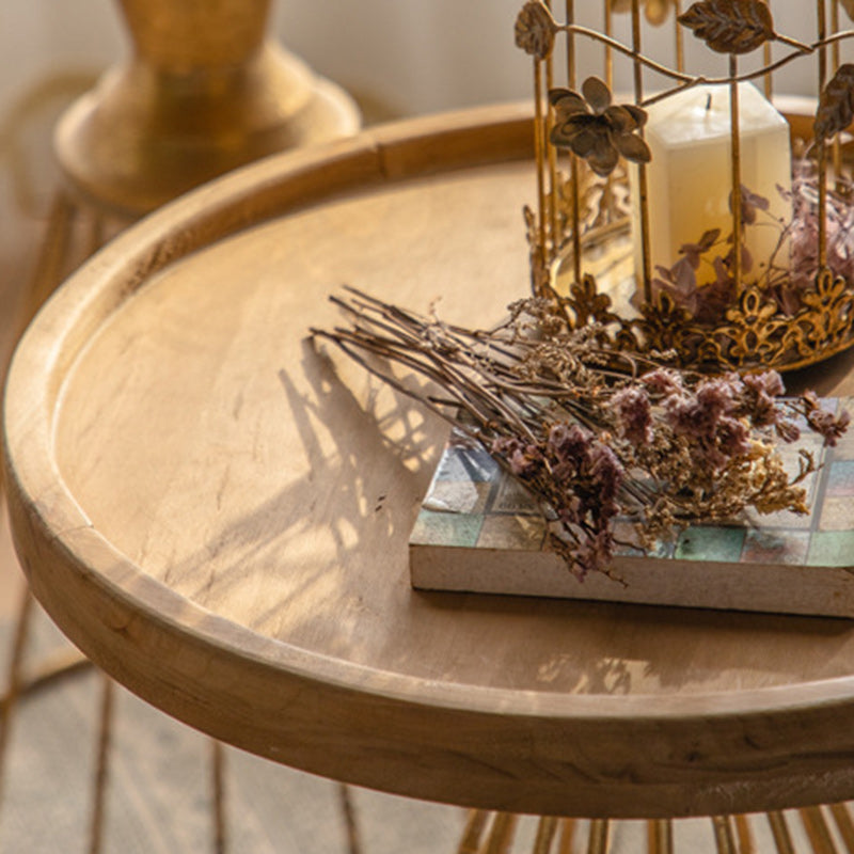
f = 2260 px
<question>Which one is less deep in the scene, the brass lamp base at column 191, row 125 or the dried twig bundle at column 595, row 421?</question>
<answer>dried twig bundle</answer>
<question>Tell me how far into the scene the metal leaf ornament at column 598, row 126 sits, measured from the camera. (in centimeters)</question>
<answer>92.2</answer>
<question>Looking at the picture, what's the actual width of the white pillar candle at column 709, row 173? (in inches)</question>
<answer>2.7</answer>
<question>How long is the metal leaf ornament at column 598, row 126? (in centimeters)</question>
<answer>4.9</answer>
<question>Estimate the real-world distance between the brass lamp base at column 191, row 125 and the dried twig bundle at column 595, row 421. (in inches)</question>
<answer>25.6</answer>
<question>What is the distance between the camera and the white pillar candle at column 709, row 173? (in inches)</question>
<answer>39.1</answer>
